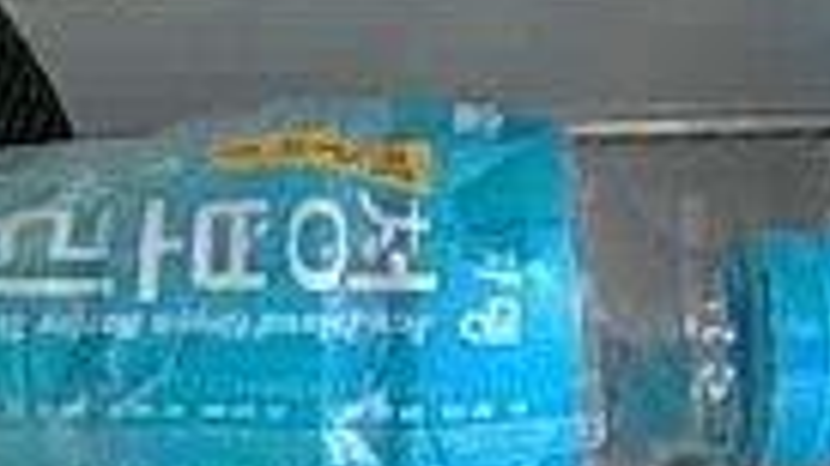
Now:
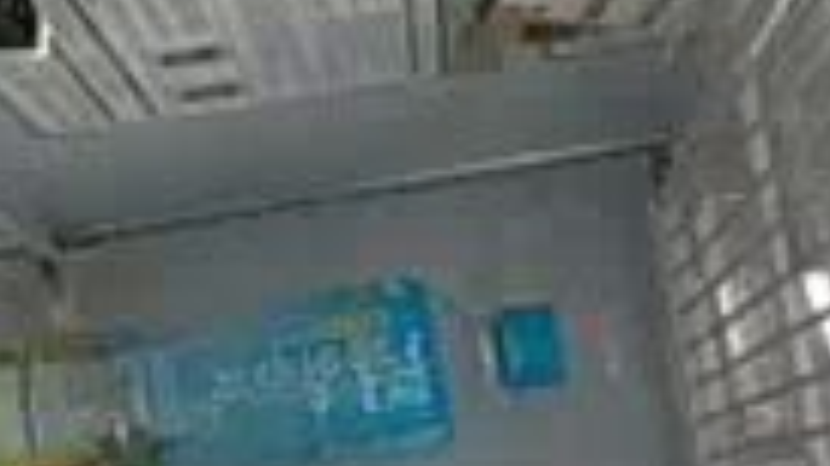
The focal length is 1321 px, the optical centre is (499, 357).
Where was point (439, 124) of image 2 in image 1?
[560, 55]
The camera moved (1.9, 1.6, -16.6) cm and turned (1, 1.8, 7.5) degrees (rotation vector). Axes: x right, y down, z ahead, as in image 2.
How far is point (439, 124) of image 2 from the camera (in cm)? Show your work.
In image 1: (560, 55)
Lens distortion: small
Without the rotation = (560, 55) rotated by (-1, -1.8, -7.5) degrees = (480, 77)
Shift in y = 77 - 124 = -47 px
Pixels from centre = 77 - 357 = -280 px
Depth = (focal length · move down - pixels from centre · move ahead) / shift = (1321 · 1.6 - (-280) · (-16.6)) / (-47) = (2113.6 - 4648) / (-47) = -2534.4 / (-47) = 53.9 cm
